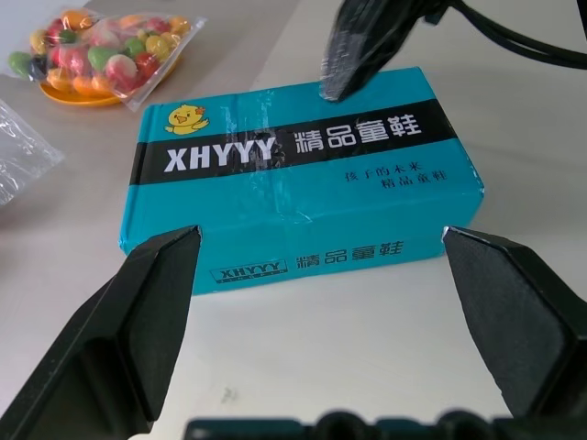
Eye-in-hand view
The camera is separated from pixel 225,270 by 0.23 m.
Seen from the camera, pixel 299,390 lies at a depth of 0.21 m.
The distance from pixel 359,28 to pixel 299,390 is 0.19 m.
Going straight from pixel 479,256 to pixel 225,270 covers 0.17 m.
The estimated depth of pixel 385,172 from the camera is 0.20 m.
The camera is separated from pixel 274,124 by 0.23 m.
